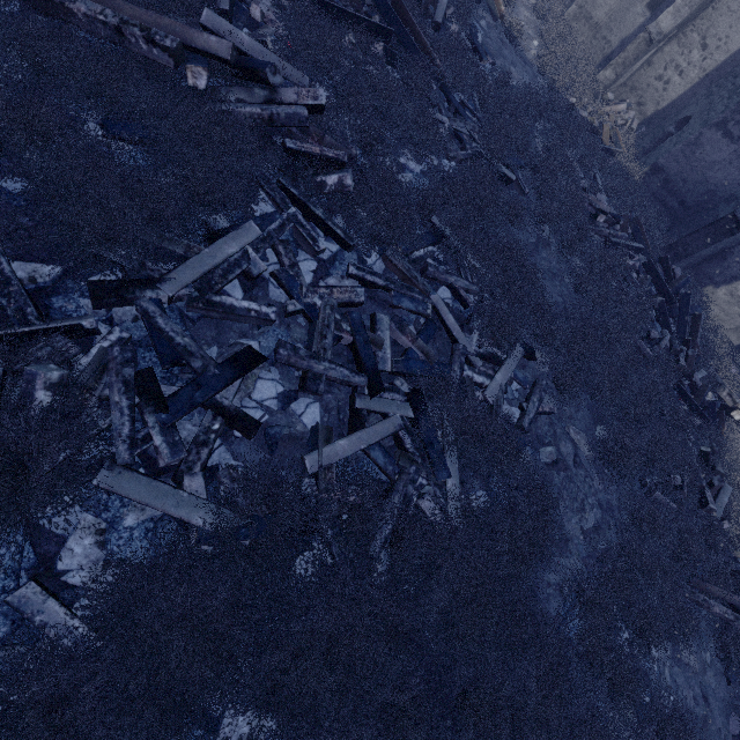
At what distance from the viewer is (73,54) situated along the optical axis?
3857 mm

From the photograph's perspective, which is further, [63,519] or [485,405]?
[485,405]

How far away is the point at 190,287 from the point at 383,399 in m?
2.50

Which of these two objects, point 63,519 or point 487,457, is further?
point 487,457

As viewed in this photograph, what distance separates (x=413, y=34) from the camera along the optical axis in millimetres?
7750

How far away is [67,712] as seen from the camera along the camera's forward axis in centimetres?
239

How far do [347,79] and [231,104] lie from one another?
9.55 ft

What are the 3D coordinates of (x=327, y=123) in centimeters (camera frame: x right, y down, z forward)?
(-64, -373, 559)

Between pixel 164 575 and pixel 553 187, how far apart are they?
400 inches

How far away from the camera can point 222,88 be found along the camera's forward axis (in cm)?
477

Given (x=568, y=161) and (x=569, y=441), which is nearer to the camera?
(x=569, y=441)

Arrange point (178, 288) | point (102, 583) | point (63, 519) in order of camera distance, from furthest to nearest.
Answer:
point (178, 288), point (63, 519), point (102, 583)

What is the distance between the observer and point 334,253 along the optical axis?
205 inches

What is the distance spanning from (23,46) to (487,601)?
771 cm

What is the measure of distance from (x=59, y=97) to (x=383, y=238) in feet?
12.2

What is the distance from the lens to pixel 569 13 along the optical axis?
1498 cm

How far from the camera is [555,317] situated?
7.58m

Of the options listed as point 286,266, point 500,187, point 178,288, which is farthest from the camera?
point 500,187

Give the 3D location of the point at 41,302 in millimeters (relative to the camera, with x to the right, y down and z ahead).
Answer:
(-2936, -604, 3303)

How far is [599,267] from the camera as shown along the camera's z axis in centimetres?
891

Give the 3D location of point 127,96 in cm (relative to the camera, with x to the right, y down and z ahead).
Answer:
(-276, -312, 422)

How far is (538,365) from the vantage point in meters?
6.68

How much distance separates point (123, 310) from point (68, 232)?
2.49 ft
